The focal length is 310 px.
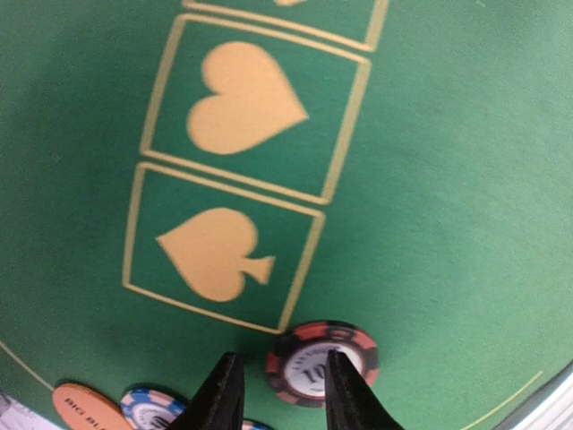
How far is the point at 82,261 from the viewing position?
89 mm

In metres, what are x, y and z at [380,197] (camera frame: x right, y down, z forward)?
(0.027, -0.004, 0.084)

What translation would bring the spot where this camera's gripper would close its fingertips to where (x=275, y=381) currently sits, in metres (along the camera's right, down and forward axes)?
(-0.003, 0.008, 0.002)

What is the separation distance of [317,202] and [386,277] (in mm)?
32

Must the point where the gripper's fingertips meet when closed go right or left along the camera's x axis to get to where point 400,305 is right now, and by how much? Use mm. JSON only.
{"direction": "right", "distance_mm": 38}

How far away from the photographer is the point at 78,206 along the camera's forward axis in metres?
0.09

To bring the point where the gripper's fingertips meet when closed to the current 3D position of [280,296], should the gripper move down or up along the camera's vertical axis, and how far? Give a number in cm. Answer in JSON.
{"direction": "up", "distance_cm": 2.6}

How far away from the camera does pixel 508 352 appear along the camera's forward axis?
98 millimetres

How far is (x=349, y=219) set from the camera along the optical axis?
0.279ft

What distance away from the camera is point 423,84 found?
7.6 centimetres

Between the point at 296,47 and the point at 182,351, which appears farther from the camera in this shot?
the point at 182,351

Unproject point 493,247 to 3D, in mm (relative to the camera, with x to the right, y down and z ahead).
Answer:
(72, 13, 87)

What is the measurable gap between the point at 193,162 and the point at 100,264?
4.9 cm

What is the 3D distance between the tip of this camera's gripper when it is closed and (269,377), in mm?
9

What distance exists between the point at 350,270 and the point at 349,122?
0.140 feet

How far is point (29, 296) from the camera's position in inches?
3.70

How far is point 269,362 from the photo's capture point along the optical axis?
0.310 feet

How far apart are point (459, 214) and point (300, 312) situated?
5.9 centimetres

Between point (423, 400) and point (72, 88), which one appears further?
point (423, 400)

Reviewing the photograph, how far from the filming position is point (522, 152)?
80 millimetres

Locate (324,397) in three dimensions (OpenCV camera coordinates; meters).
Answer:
(0.015, 0.069, 0.098)

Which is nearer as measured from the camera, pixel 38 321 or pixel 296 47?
pixel 296 47

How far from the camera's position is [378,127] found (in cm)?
7.9

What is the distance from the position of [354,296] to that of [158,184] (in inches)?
2.67

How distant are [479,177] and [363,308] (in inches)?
2.19
